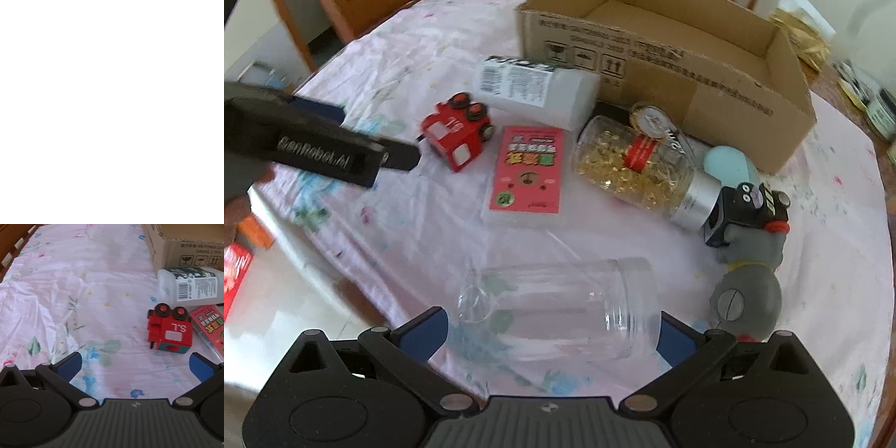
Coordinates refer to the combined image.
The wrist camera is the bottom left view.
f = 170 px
Can you tell whether the red toy train near <170, 332> is broader than 2.4 centimetres? Answer: yes
Camera distance of the open cardboard box near <215, 254>? Reply in plain English. Answer: From the viewpoint of this photo, the open cardboard box near <215, 254> is 21.0 centimetres away.
